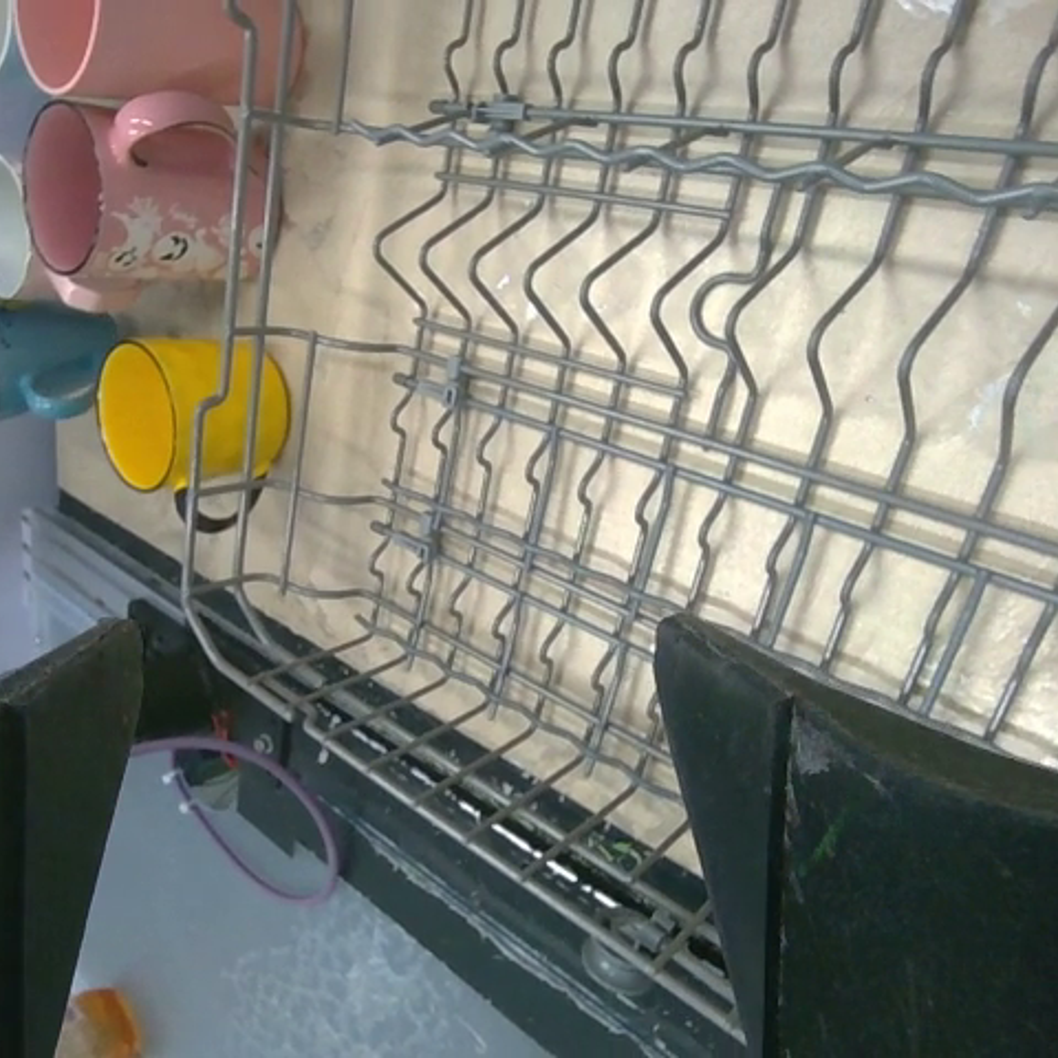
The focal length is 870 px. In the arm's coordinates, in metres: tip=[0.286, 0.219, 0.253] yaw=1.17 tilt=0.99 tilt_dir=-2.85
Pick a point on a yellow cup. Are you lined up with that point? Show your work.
Yellow cup: at (155, 380)
Where the gripper would land if it went straight down: (853, 494)
Error right in the image ≈ -0.362 m
Error up in the image ≈ 0.041 m
Image right, in the arm's axes = (cos(yaw), sin(yaw)) = (cos(1.17), sin(1.17)) = (0.390, 0.921)
Image up, in the arm's axes = (-sin(yaw), cos(yaw)) = (-0.921, 0.390)
Move = error right * image right + error up * image up = -0.362 * (0.390, 0.921) + 0.041 * (-0.921, 0.390) = (-0.179, -0.317) m
New position = tip + move = (0.286, 0.219) + (-0.179, -0.317) = (0.107, -0.098) m
Distance to move = sqrt((-0.179)^2 + (-0.317)^2) = 0.364 m
Lined up (within 0.02 m)? 0.364 >= 0.02, so no
